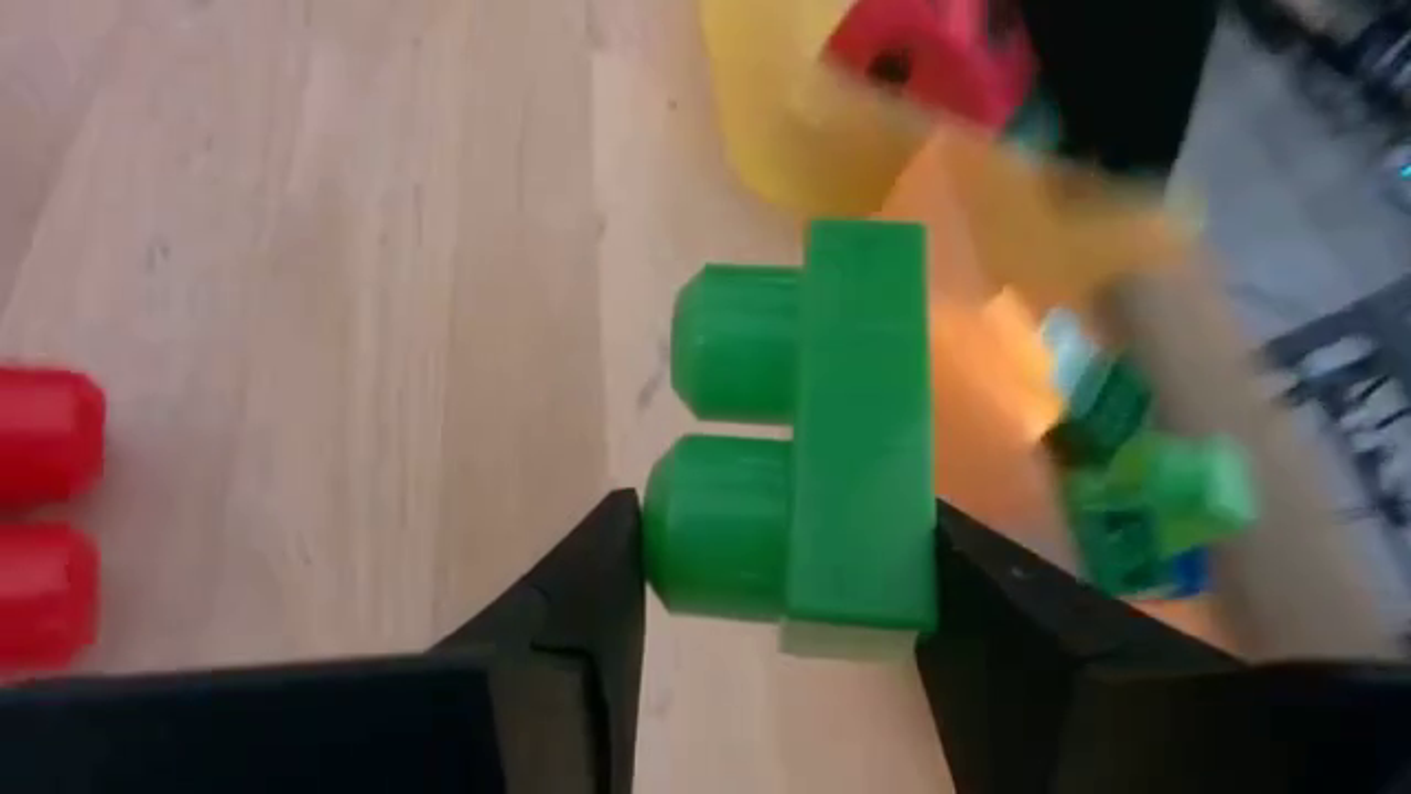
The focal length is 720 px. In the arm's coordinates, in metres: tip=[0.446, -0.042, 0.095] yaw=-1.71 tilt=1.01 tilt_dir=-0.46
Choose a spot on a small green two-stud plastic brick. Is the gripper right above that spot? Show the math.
Small green two-stud plastic brick: pixel (790, 521)
Spot straight below the gripper: (779, 523)
Gap right in the picture ~ -0.006 m
Gap up in the picture ~ -0.006 m
Picture right, in the arm's axes = (cos(yaw), sin(yaw)) = (cos(-1.71), sin(-1.71)) = (-0.139, -0.990)
Picture up, in the arm's axes = (-sin(yaw), cos(yaw)) = (0.990, -0.139)
Move = gap right * picture right + gap up * picture up = -0.006 * (-0.139, -0.990) + (-0.006) * (0.990, -0.139) = (-0.005, 0.007) m
New position = tip + move = (0.446, -0.042) + (-0.005, 0.007) = (0.441, -0.035) m
Length of the move = sqrt((-0.005)**2 + 0.007**2) = 0.009 m
Lined up (within 0.02 m)? 0.009 < 0.02, so yes
